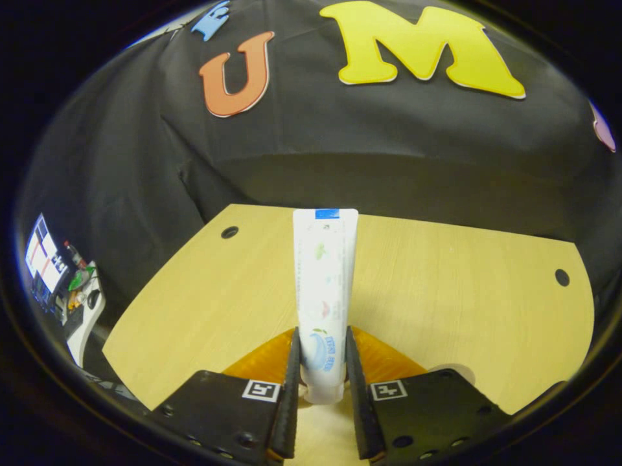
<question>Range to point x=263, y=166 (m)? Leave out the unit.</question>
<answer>0.541</answer>
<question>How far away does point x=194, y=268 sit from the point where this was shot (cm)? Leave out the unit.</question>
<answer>46.4</answer>
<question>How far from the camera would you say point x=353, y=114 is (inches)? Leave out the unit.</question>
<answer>13.7</answer>
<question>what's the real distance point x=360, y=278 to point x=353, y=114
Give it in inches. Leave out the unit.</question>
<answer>14.2</answer>
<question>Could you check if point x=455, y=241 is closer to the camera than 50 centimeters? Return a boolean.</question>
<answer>True</answer>
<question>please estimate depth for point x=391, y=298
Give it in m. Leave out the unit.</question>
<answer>0.295</answer>
